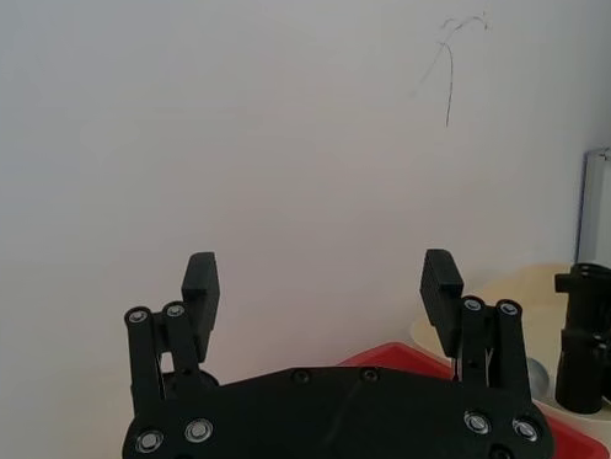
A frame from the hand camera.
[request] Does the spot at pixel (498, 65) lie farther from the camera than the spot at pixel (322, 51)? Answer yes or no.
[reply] Yes.
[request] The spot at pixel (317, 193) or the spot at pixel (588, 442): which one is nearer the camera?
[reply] spot at pixel (588, 442)
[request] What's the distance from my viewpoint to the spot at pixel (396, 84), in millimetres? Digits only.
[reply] 608
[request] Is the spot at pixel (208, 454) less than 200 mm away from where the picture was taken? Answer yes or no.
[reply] Yes.
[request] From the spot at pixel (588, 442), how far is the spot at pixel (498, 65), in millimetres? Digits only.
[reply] 542
